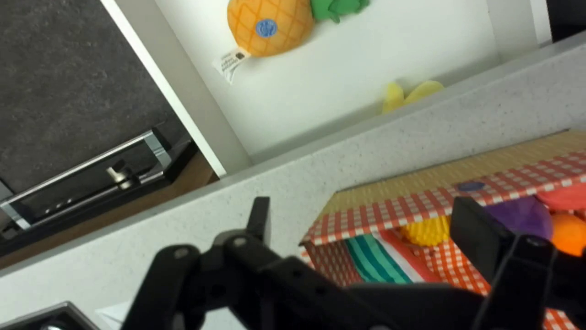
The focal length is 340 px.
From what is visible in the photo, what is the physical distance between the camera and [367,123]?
1.099 feet

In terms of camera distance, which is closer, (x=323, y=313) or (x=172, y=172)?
(x=323, y=313)

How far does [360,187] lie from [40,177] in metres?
1.605

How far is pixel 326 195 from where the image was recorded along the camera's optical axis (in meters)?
0.351

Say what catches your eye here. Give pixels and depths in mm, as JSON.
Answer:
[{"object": "purple plush", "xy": [522, 217], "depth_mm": 270}, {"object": "orange pineapple plush", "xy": [272, 25], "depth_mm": 366}, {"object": "striped watermelon plush", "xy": [388, 258], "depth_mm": 304}]

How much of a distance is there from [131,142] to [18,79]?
92.0 cm

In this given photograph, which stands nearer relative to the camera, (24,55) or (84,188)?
(84,188)

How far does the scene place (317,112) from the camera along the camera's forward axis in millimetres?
475

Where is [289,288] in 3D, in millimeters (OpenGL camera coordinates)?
(-1, -31, -86)

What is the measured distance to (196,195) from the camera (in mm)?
375

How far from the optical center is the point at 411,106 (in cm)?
32.3

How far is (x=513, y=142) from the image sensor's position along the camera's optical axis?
314 mm

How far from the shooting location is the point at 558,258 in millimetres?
111

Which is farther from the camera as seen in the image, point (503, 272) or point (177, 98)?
point (177, 98)

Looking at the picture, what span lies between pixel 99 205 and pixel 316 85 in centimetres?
40.6

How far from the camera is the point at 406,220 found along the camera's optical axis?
237mm

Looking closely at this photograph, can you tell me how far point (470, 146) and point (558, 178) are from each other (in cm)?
9.7

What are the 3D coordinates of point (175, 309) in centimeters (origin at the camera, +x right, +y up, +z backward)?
(-3.0, -3.7, -8.6)
